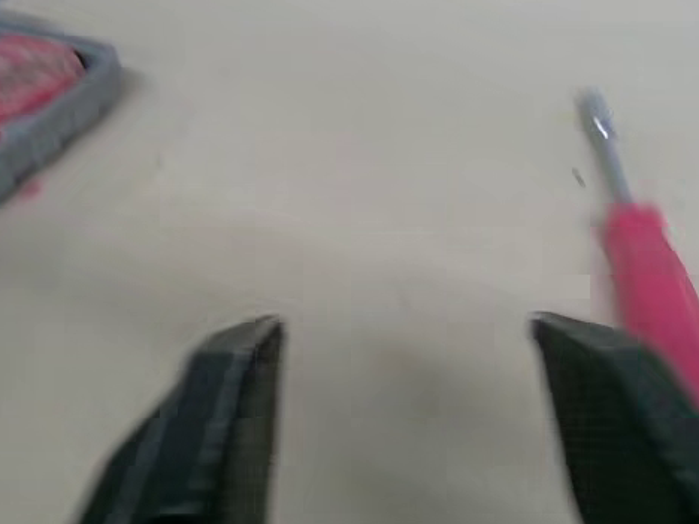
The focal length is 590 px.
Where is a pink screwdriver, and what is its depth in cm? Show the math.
Location: (657, 291)
Edge pixels: (612, 282), (677, 254)
Size in the image = sqrt((677 - 612)^2 + (282 - 254)^2) = 71 px
Real size ≈ 2.2 cm
Depth = focal length * real size / size in the image = 590 * 2.2 / 71 = 18.3 cm
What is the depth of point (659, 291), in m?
0.18
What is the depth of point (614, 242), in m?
0.20
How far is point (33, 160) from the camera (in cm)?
23.8
